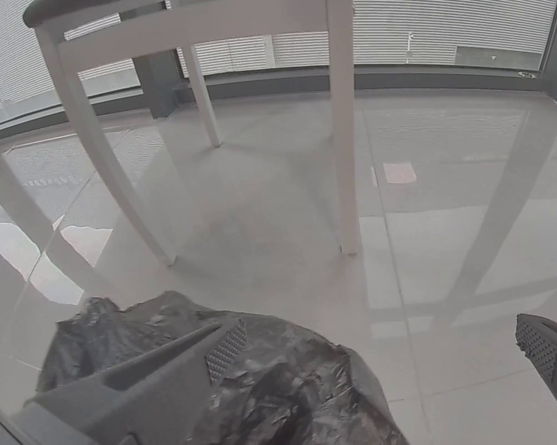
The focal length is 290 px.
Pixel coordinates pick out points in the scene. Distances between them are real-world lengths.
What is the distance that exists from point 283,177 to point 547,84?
1.077 m

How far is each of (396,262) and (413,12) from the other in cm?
83.7

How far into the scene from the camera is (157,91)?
90.1 cm

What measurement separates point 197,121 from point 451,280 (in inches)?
33.25

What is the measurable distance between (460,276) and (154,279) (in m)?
0.529

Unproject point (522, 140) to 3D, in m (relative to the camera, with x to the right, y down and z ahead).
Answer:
(0.662, -0.216, 0.574)

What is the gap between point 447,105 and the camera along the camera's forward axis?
2.470 feet

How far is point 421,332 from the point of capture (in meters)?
0.365

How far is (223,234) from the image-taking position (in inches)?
22.50

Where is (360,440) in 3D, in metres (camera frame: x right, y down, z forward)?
(0.032, 0.113, 0.126)

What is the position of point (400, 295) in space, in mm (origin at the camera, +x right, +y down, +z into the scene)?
(180, 117, 411)

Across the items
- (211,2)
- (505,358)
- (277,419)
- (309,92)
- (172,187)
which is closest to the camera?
(277,419)

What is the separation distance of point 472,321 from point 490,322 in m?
0.027

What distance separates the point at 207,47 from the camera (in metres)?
0.940

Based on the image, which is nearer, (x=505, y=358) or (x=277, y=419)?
(x=277, y=419)

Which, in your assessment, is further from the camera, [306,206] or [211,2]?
[306,206]

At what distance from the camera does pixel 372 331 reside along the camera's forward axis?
1.277 ft

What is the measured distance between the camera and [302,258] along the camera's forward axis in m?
0.497

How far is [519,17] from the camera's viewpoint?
23.64 inches

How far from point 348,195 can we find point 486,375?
31.5 cm

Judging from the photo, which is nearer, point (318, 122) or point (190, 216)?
point (190, 216)

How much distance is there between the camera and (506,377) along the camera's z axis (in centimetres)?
28.5

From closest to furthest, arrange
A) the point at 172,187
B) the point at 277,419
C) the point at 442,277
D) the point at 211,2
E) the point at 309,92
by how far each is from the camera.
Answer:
the point at 277,419, the point at 211,2, the point at 442,277, the point at 172,187, the point at 309,92
